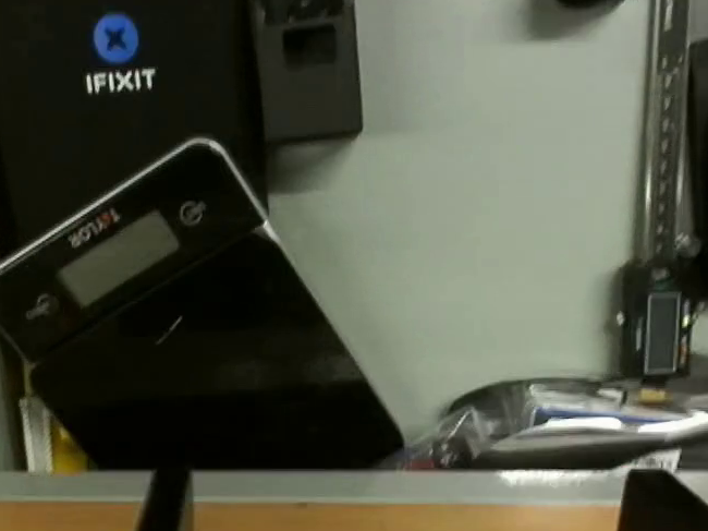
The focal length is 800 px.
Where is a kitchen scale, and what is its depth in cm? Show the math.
Pixel: (160, 316)
Endpoints: (72, 435), (305, 287)
Size in the image = sqrt((305 - 72)^2 + (435 - 287)^2) = 276 px
True size: about 14.3 cm
Depth = focal length * true size / size in the image = 800 * 14.3 / 276 = 41.4 cm
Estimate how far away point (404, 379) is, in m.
0.44
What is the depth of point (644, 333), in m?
0.40
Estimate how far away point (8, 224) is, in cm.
40.6
